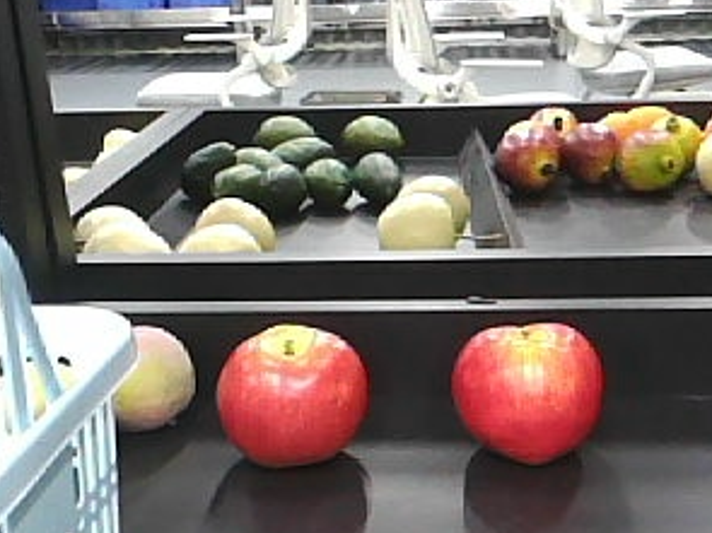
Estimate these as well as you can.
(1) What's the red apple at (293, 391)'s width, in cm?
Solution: 10 centimetres.
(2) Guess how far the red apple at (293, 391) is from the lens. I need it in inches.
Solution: 30 inches.
